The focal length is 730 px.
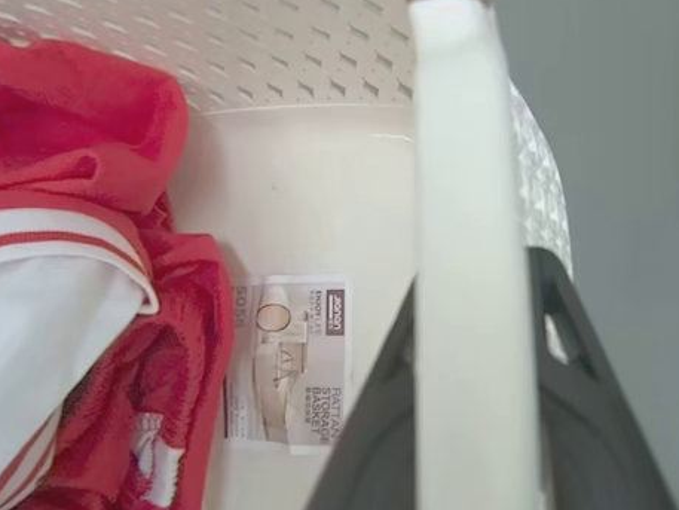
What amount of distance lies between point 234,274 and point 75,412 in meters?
0.07

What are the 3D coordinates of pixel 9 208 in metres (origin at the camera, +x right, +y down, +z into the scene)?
(-0.086, -0.013, 0.206)

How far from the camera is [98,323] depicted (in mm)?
217

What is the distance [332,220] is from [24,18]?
0.11 metres

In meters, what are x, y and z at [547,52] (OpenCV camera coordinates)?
(0.137, -0.134, 0.459)

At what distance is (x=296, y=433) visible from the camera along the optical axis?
0.830ft

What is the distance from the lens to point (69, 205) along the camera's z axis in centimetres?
21.3

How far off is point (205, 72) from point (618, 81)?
0.977ft

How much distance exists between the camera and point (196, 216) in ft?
0.87

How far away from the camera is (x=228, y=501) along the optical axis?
259 mm

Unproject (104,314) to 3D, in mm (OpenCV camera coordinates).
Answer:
(-64, 16, 218)

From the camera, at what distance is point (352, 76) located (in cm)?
22.1

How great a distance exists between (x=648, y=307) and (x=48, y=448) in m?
0.31

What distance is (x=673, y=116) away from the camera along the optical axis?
411 millimetres

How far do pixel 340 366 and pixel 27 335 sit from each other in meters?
0.09

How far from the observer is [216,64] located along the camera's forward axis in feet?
0.76

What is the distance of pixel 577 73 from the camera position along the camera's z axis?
0.45 m

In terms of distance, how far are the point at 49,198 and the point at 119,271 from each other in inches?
1.06
